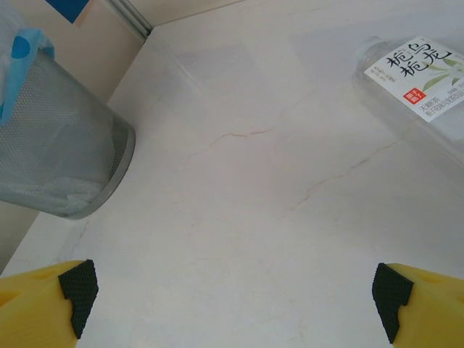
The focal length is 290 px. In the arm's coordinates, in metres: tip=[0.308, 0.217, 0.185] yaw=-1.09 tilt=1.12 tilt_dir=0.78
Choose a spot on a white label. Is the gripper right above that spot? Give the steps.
White label: pixel (417, 80)
Where the gripper would land: (347, 321)
Offset right in the picture ≈ 0.097 m
Offset up in the picture ≈ 0.162 m
Picture right, in the arm's axes = (cos(yaw), sin(yaw)) = (cos(-1.09), sin(-1.09)) = (0.462, -0.887)
Picture up, in the arm's axes = (-sin(yaw), cos(yaw)) = (0.887, 0.462)
Move = offset right × picture right + offset up × picture up = 0.097 × (0.462, -0.887) + 0.162 × (0.887, 0.462) = (0.189, -0.011) m
New position = tip + move = (0.308, 0.217) + (0.189, -0.011) = (0.497, 0.206) m
Length of the move = √(0.189² + (-0.011)²) = 0.189 m
Lined up (within 0.02 m)? 0.189 ≥ 0.02, so no
